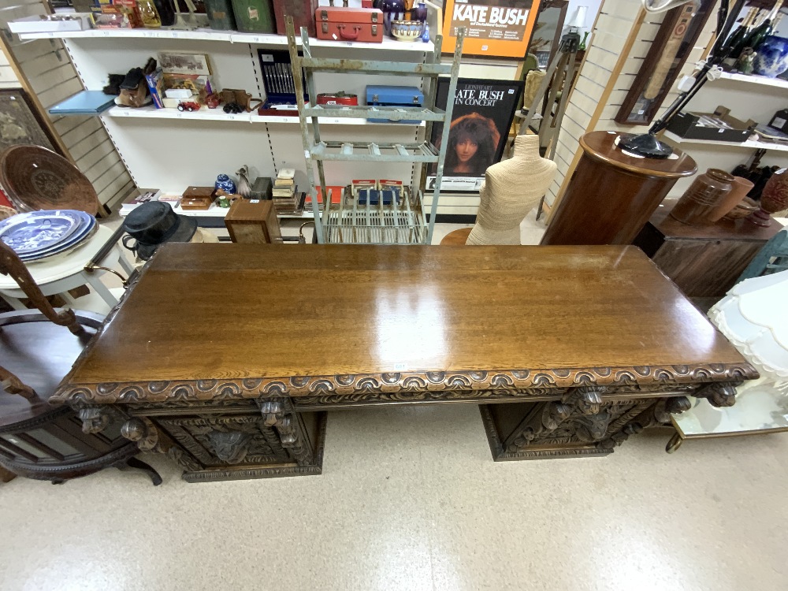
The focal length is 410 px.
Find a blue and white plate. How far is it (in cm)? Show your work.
Location: (68, 243)
Opposite edges: (25, 261), (97, 224)
Apparent size = sqrt((97 - 25)^2 + (261 - 224)^2) = 81 px
Real size: about 35.5 cm
Distance = focal length * real size / apparent size = 410 * 35.5 / 81 = 179.7 cm
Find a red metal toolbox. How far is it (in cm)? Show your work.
Location: (349, 24)
Opposite edges: (314, 20), (382, 27)
Apparent size = sqrt((382 - 314)^2 + (27 - 20)^2) = 68 px
Real size: about 35.2 cm
Distance = focal length * real size / apparent size = 410 * 35.2 / 68 = 212.2 cm
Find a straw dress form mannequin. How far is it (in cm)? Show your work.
Location: (511, 193)
Opposite edges: (483, 243), (538, 136)
Apparent size = sqrt((538 - 483)^2 + (243 - 136)^2) = 120 px
Real size: about 56.6 cm
Distance = focal length * real size / apparent size = 410 * 56.6 / 120 = 193.4 cm
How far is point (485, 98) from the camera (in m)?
2.747
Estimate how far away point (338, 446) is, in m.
1.944
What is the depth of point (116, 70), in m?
2.539
